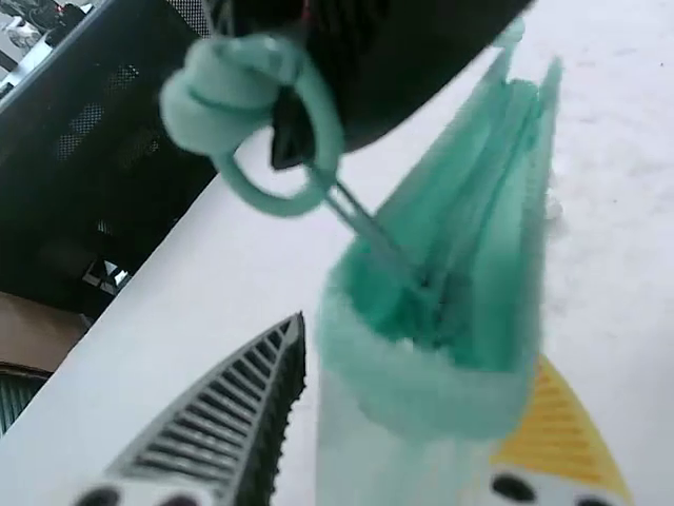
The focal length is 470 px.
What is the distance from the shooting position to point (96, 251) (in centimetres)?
63.6

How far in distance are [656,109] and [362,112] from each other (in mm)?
303

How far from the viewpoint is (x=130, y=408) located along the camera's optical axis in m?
0.423

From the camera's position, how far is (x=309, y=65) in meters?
0.064

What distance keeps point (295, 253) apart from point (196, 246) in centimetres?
14.8

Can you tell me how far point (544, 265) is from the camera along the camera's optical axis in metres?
0.277

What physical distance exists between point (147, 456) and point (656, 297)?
0.805 ft

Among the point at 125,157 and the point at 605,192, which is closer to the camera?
the point at 605,192

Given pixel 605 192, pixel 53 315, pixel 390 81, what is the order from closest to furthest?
pixel 390 81, pixel 605 192, pixel 53 315

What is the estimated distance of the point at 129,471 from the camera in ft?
0.254

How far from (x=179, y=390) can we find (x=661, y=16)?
45.4 centimetres

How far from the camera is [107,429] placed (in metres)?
0.424

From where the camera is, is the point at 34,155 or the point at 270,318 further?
the point at 34,155

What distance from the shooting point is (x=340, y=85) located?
6.4 cm

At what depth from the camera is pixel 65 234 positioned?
59.2cm

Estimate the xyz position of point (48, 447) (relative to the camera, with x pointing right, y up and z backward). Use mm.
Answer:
(-278, -186, -460)

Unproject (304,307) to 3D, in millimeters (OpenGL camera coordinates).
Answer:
(-25, -40, -367)

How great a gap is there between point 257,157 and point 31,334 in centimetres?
85.9

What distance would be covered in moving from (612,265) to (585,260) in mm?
14

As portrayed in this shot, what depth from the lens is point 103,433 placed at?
16.73 inches

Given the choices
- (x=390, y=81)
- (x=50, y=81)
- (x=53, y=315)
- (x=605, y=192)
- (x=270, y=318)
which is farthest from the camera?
(x=53, y=315)

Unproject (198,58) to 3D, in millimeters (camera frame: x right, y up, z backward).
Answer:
(-20, 28, -67)

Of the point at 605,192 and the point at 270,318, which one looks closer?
the point at 605,192
